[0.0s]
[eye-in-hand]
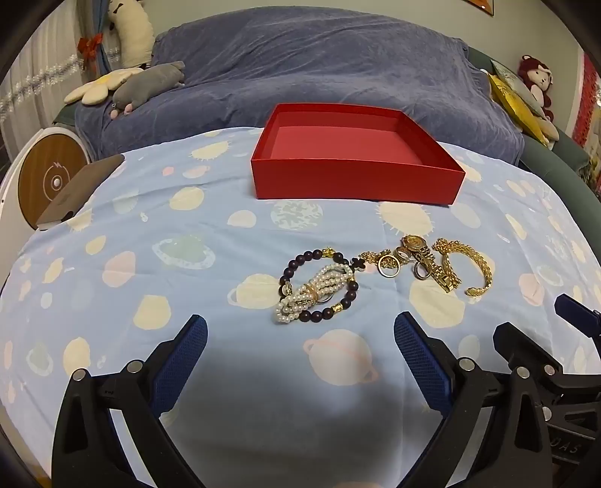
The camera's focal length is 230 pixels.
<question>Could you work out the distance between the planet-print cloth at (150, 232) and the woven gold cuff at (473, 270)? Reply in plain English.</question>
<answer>That's roughly 343 mm.</answer>
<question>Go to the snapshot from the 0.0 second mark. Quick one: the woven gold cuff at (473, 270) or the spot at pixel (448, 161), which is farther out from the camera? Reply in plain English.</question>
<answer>That's the spot at pixel (448, 161).</answer>
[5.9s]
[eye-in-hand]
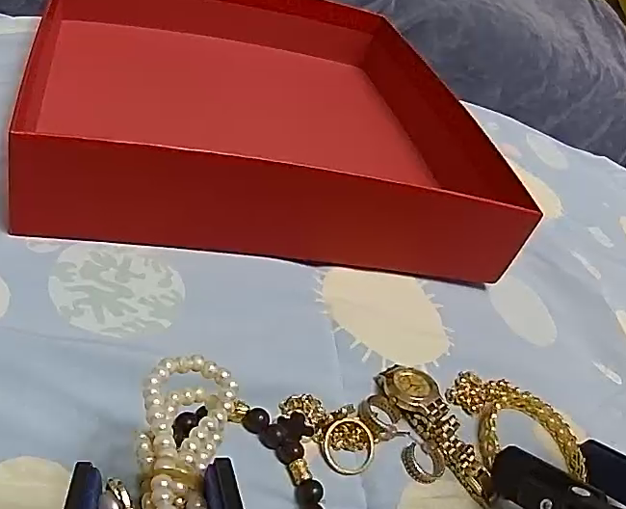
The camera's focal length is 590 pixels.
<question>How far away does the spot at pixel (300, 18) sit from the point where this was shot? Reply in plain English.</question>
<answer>430 mm from the camera.</answer>
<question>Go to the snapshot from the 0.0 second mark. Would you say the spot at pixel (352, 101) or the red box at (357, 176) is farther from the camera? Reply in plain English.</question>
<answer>The spot at pixel (352, 101), by depth.</answer>
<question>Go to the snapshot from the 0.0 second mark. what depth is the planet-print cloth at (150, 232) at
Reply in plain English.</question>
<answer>That's 216 mm.</answer>
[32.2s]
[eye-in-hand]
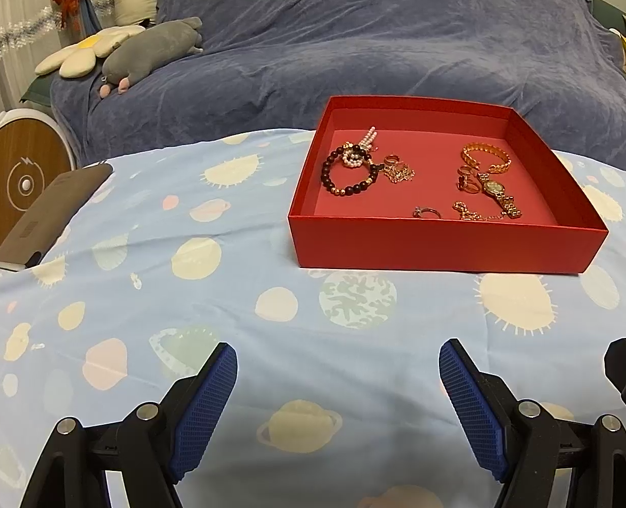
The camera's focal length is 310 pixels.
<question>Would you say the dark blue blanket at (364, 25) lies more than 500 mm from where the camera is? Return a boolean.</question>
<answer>true</answer>
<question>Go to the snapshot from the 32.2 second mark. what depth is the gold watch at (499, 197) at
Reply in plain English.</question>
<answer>I'd estimate 261 mm.</answer>
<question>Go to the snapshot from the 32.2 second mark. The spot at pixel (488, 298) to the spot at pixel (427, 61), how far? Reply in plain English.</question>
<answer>Roughly 743 mm.</answer>
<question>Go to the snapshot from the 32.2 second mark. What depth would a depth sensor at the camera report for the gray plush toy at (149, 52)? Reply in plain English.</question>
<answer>Estimated at 846 mm.</answer>
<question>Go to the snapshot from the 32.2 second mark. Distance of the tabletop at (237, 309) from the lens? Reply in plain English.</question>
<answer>Its depth is about 214 mm.</answer>
